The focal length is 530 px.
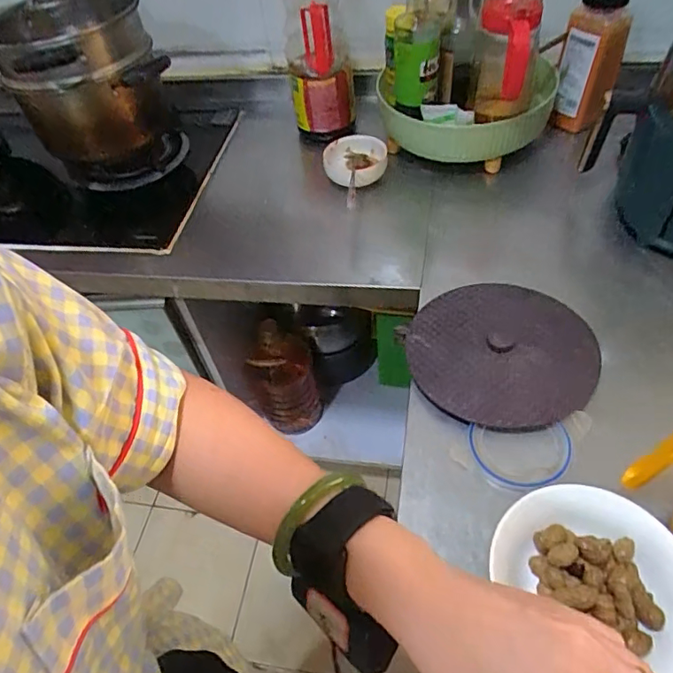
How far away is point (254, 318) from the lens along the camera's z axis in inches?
45.97

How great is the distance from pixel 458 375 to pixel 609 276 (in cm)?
32.0

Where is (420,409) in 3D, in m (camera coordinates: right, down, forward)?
(0.092, 0.080, 0.578)

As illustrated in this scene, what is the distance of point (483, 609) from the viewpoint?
0.248 m

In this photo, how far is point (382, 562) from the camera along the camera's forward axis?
0.878 feet

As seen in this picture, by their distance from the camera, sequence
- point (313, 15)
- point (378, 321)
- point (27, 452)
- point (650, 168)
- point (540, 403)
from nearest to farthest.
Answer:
1. point (27, 452)
2. point (540, 403)
3. point (650, 168)
4. point (313, 15)
5. point (378, 321)

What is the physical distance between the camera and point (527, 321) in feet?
1.954

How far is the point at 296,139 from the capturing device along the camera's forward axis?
1.051 m

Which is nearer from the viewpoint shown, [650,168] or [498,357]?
[498,357]

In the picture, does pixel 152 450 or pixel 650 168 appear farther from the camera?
pixel 650 168

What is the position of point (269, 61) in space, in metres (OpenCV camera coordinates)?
(-0.133, -0.545, 1.041)

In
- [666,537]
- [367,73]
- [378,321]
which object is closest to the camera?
[666,537]

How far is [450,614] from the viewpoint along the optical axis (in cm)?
25.0

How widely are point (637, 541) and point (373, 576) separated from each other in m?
0.291

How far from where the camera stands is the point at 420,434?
0.555m

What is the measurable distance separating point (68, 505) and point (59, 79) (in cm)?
74.2

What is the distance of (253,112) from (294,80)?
0.190 meters

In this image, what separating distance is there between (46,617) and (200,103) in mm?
1161

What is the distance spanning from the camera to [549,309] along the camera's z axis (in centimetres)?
60.2

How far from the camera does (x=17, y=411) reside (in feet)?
0.722

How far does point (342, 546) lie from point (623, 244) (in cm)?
64.8

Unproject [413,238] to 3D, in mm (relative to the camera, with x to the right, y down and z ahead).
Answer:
(126, -160, 857)
